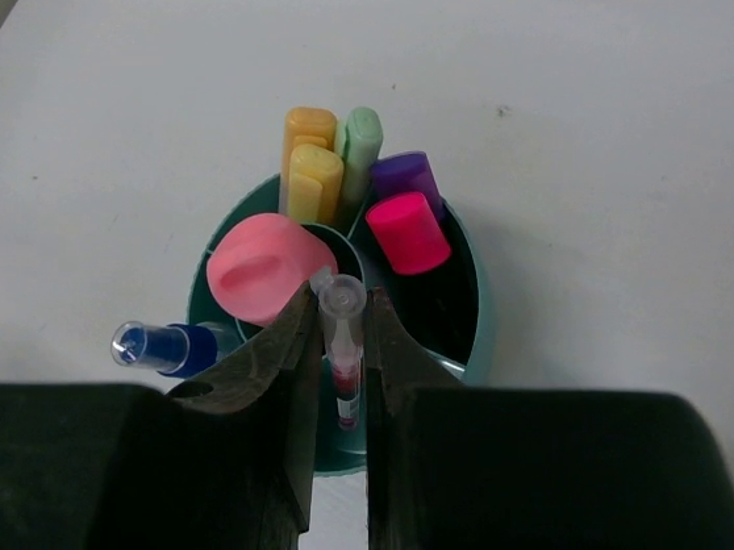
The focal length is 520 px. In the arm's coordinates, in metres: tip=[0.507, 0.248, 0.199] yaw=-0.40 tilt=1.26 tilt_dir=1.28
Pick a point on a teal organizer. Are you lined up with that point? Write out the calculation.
Teal organizer: at (340, 454)
Going straight down, the gripper lands at: (343, 296)
Gap right in the image ≈ -0.037 m
Gap up in the image ≈ -0.045 m
Image right, in the arm's axes = (cos(yaw), sin(yaw)) = (cos(-0.40), sin(-0.40)) = (0.921, -0.389)
Image up, in the arm's axes = (-sin(yaw), cos(yaw)) = (0.389, 0.921)
Move = gap right * image right + gap up * image up = -0.037 * (0.921, -0.389) + (-0.045) * (0.389, 0.921) = (-0.052, -0.027) m
Goal = tip + move = (0.507, 0.248) + (-0.052, -0.027) = (0.455, 0.221) m
Length of the move = sqrt((-0.052)^2 + (-0.027)^2) = 0.059 m
Lined up (within 0.02 m)? 0.059 >= 0.02, so no
